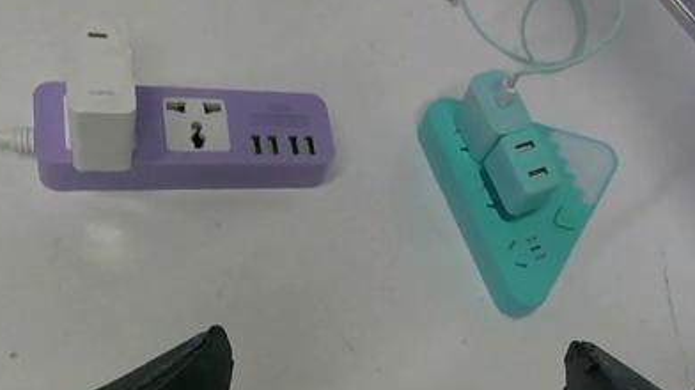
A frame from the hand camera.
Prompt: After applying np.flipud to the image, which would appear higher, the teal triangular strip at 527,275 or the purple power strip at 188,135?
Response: the teal triangular strip

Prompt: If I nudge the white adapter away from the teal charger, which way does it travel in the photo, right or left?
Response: left

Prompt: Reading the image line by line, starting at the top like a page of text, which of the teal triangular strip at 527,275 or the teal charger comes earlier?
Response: the teal charger

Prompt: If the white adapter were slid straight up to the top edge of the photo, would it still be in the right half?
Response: no

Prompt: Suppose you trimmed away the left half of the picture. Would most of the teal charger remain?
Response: yes

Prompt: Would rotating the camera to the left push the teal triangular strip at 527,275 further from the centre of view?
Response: yes

